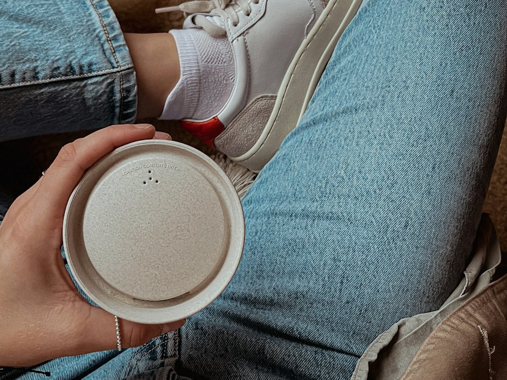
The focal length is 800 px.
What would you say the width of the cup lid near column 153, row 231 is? 9.8 cm
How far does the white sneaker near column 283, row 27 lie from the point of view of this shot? 65.1 cm
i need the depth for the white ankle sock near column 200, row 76 64.2 cm
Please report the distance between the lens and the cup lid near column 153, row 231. 43.2 cm
